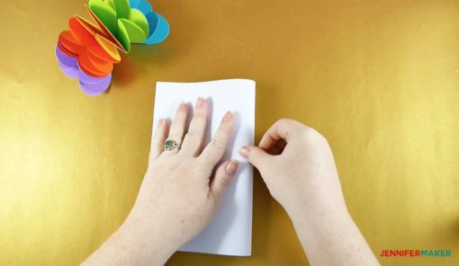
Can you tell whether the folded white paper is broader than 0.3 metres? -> no
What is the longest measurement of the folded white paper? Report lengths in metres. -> ~0.211 metres
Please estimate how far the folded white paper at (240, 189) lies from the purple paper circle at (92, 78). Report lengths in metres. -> ~0.237 metres
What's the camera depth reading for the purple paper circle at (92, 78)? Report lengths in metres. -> ~0.504 metres
